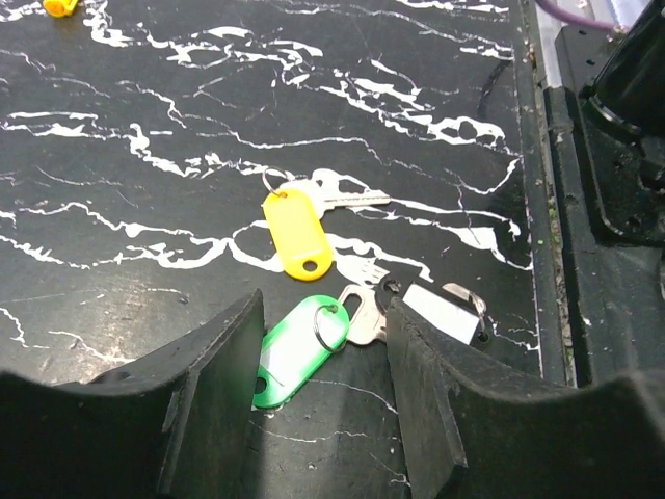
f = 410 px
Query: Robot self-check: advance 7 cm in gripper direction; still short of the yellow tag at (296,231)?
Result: no
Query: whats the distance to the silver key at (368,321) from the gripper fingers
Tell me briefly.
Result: The Euclidean distance from the gripper fingertips to the silver key at (368,321) is 2.2 cm.
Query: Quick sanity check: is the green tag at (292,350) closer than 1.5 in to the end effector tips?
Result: yes
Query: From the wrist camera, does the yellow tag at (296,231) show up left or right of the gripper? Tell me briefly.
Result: To center on the yellow tag at (296,231), the arm must translate left.
